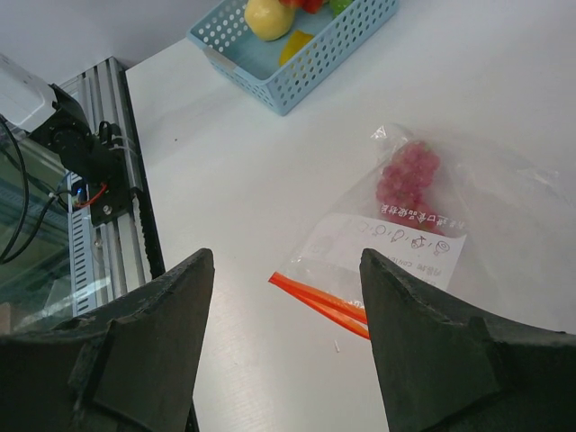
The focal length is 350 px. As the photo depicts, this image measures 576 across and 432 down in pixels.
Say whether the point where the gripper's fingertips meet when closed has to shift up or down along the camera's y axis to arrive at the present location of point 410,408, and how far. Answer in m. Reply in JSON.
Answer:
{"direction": "down", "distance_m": 0.032}

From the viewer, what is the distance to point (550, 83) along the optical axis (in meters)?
0.444

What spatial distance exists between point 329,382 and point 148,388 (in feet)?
1.083

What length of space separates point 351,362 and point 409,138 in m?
0.290

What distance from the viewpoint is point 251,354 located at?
40.5 cm

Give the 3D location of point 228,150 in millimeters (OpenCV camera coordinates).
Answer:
(-97, -101, 545)

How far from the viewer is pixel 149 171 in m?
0.574

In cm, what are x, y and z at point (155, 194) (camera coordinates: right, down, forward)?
(-21.2, -3.3, 54.9)

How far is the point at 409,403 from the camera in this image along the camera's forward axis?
3.55 inches

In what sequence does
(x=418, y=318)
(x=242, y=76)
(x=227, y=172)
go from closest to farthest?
(x=418, y=318) < (x=242, y=76) < (x=227, y=172)

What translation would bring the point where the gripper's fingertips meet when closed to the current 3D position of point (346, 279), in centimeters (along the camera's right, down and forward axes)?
(5.1, 3.8, 15.6)

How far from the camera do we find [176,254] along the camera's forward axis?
49.1cm

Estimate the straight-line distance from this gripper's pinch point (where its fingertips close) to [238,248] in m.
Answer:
0.327

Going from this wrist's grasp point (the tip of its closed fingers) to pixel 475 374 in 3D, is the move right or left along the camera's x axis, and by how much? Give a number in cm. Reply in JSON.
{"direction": "right", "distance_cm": 3.3}

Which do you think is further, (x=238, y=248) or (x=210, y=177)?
(x=210, y=177)

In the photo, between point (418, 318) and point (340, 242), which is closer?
point (418, 318)

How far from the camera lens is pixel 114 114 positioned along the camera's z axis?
659mm

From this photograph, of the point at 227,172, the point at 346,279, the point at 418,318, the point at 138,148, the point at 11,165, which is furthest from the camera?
the point at 11,165

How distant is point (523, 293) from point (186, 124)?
0.533m

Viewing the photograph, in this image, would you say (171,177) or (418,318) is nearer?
(418,318)

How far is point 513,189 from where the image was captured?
0.401m

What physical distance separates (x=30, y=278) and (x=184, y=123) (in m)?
0.723

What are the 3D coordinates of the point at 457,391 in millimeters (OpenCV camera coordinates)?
(31, 33, 65)

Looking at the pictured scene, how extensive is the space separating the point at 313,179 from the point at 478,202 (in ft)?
0.669

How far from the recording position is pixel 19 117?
437 mm

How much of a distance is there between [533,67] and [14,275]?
119.4 centimetres

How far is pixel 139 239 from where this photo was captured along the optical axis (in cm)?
52.0
